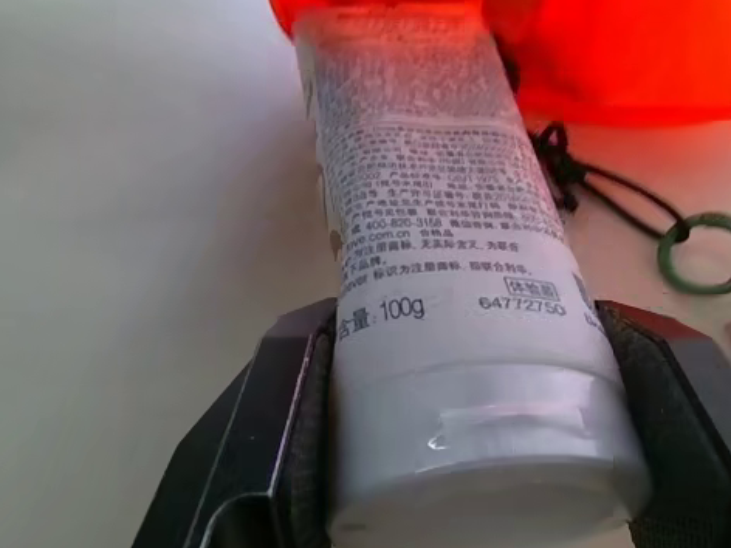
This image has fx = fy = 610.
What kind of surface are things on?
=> They are on a plain, smooth, whitish surface.
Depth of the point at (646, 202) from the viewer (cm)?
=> approx. 16 cm
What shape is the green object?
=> A ring
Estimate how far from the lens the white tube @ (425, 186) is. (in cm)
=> approx. 10 cm
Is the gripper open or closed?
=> Partly open, around a white tube
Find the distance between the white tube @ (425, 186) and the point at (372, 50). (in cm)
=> approx. 5 cm
